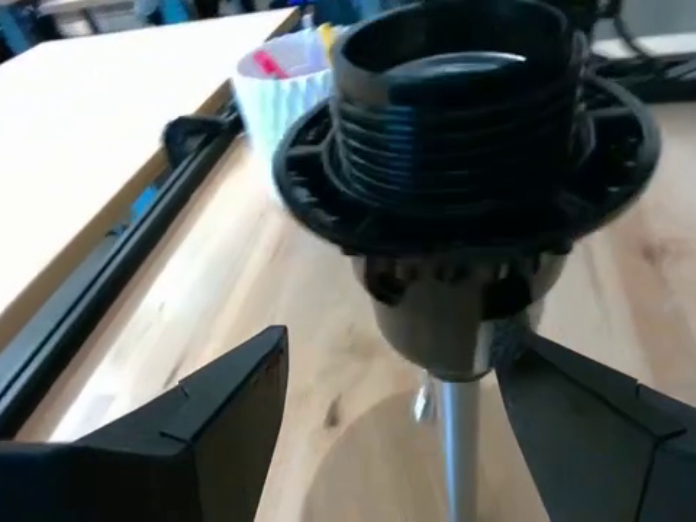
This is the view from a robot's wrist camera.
What two moves in the plane at right angles to the fingers would put the TCP in line with the black threaded socket at 470,118 (m)? Round it. Format: JSON Use signs: + is left and down.

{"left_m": -0.01, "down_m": -0.05}

distance from camera to the black threaded socket at 470,118 (m)? Round it. Format: JSON

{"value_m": 0.07}

